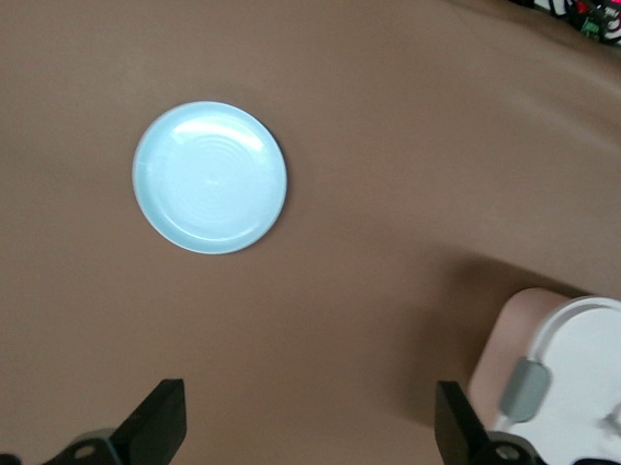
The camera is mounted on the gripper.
Is the target, the blue plate at pixel x=210, y=177, left or right of where the fingers are? Answer: left
Compute the distance along the gripper's forward axis from the finger tips to the blue plate at pixel x=210, y=177. Answer: approximately 377mm
you need to point at the blue plate at pixel x=210, y=177 - up or down in your camera picture? Answer: up
